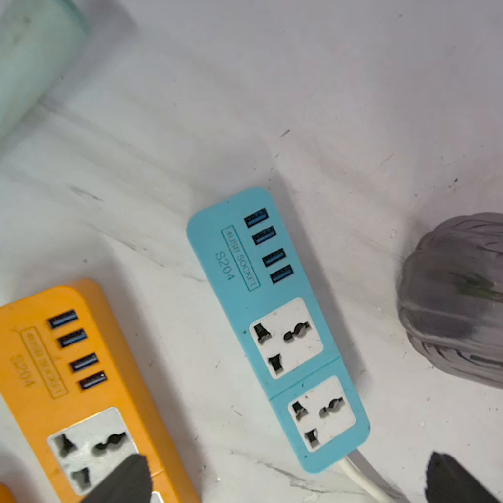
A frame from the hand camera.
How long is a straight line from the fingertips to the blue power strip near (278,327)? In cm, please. The gap from the gripper tips to the blue power strip near (278,327) is around 9.3 centimeters.
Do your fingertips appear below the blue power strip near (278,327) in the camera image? Yes.
